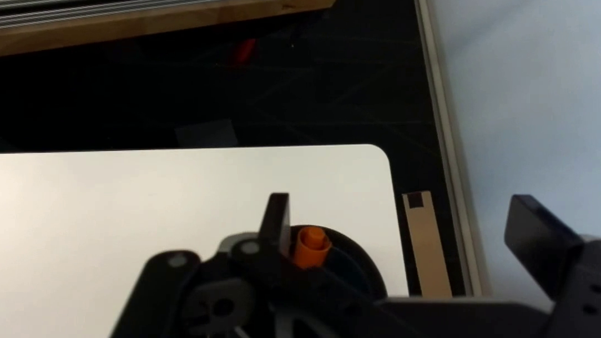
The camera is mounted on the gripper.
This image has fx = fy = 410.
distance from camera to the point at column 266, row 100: 1145 millimeters
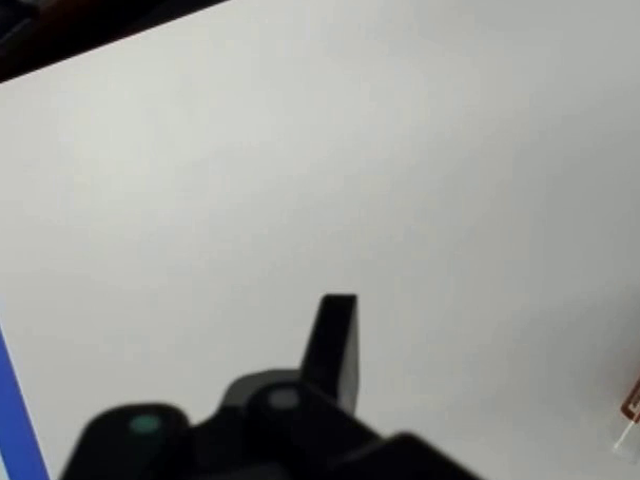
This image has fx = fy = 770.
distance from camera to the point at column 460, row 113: 339 millimeters
